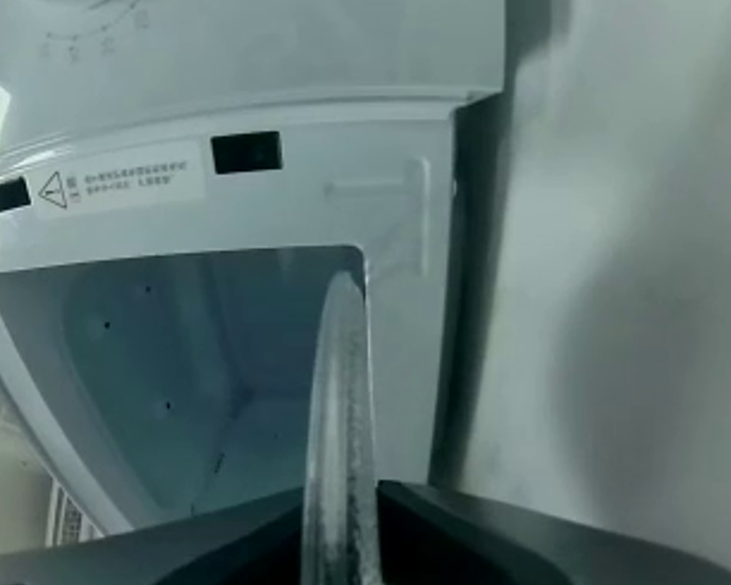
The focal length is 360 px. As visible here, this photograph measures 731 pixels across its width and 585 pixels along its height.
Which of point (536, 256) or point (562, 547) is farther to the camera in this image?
point (536, 256)

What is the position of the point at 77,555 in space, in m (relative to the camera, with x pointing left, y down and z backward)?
(0.061, 0.054, -0.052)

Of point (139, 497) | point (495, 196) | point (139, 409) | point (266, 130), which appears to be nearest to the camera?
point (266, 130)

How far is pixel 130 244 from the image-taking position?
119mm

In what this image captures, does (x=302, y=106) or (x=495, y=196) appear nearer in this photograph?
(x=302, y=106)

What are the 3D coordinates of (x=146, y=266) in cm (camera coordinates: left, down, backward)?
(20.5, -2.7, -31.1)

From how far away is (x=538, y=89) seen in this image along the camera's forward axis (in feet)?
0.30

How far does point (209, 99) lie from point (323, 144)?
40mm

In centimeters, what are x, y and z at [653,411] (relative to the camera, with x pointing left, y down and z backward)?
(-6.1, 2.4, -6.2)

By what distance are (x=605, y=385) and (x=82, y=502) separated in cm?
30.8

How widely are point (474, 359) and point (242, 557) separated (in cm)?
12.2

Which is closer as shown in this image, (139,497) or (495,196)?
(495,196)

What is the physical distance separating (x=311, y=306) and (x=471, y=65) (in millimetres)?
386

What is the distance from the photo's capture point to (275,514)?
78mm

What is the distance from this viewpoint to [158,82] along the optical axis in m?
0.07

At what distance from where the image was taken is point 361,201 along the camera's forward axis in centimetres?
11.5

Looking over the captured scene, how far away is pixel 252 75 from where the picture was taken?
0.07m

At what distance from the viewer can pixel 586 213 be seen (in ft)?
0.26

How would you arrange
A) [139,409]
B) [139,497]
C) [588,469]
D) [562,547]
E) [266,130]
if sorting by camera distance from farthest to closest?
[139,409]
[139,497]
[266,130]
[588,469]
[562,547]

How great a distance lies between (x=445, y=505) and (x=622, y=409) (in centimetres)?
5.0

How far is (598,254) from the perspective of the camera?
78 mm

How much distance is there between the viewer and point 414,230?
119mm

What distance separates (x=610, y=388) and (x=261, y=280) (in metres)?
0.39
